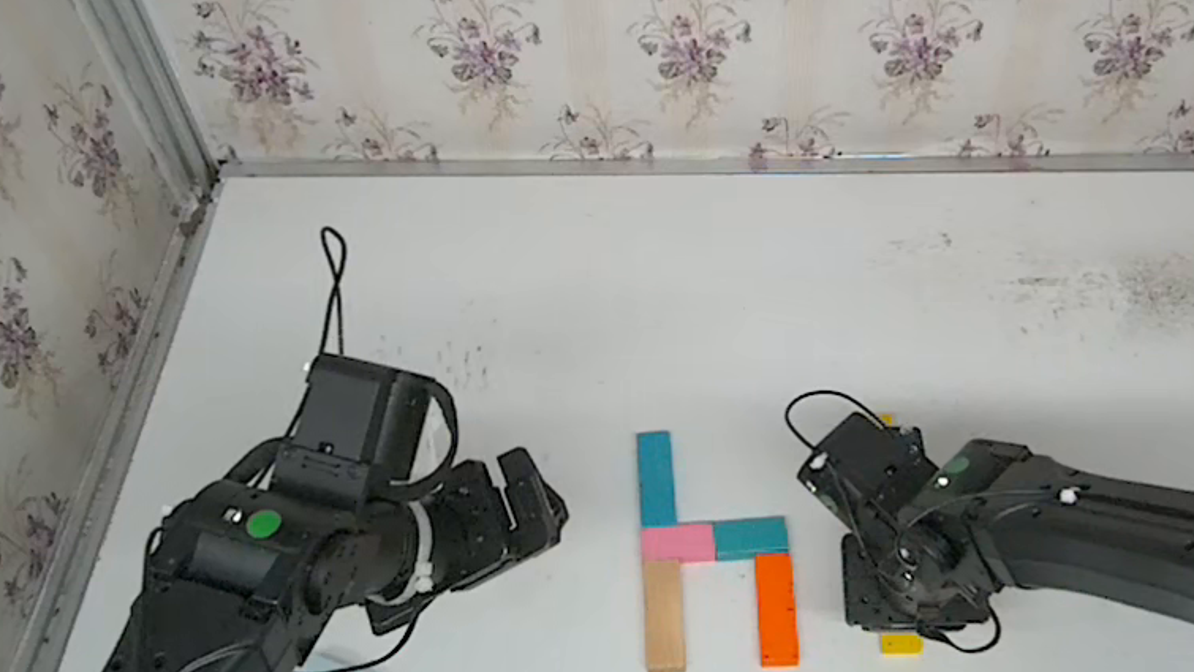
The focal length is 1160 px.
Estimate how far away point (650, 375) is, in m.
1.065
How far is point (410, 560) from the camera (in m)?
0.638
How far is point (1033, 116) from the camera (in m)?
1.242
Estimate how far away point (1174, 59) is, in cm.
118.6
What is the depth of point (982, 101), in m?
1.226
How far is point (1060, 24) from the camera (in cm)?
115.3
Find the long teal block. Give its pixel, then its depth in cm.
(658, 506), 96.9 cm
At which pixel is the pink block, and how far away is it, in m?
(683, 543), 0.942 m
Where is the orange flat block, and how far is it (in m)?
(778, 645), 0.891 m
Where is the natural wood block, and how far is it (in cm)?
(663, 595), 91.6 cm
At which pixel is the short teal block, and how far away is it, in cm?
(737, 539), 94.2 cm
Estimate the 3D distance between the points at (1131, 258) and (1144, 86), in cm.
19.5
